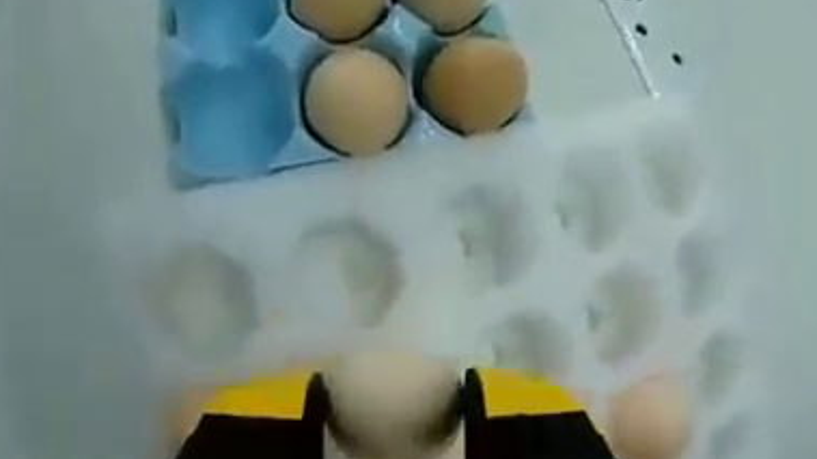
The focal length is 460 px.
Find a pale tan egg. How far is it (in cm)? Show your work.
Pixel: (356, 89)
Edges: (355, 48), (355, 156)
Apparent size = 156 - 48 = 108 px
Actual size ~ 4.1 cm
Distance from the camera = focal length * actual size / apparent size = 460 * 4.1 / 108 = 17.5 cm
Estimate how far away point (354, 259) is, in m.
0.15
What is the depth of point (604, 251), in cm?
17.5
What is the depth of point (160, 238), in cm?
14.4
